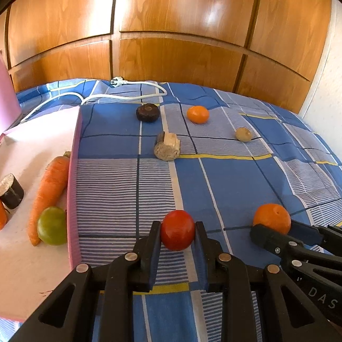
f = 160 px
The range from the camera to the point at x=216, y=283 is 60 millimeters.
Of the kiwi located at x=244, y=134 and the carrot located at x=48, y=191, the one in front from the camera's view is the carrot.
Of the point at x=58, y=194 and the red tomato located at x=177, y=229, the more remote from the camera is the point at x=58, y=194.
From the viewpoint of this photo, the point at x=168, y=104 is 304 millimeters away.
